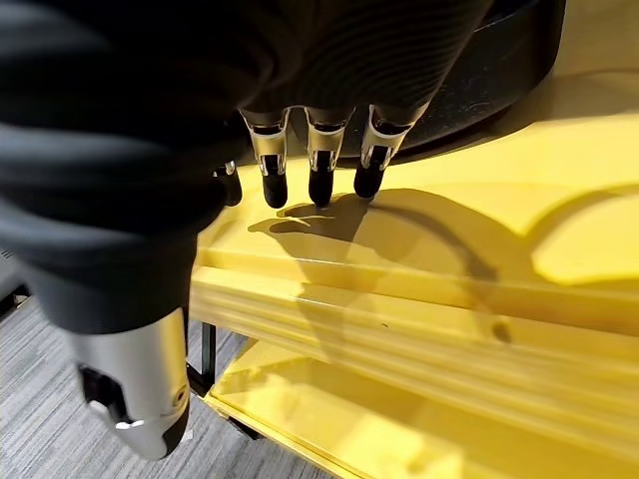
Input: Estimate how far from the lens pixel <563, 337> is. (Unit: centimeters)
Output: 9.5 cm
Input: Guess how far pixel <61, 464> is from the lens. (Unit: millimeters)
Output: 771 mm
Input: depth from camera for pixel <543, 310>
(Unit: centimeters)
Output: 10.6 cm
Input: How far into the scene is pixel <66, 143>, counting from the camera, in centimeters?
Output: 4.4 cm
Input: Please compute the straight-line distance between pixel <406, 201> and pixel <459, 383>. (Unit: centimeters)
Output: 9.4 cm
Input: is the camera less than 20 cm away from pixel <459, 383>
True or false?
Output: true
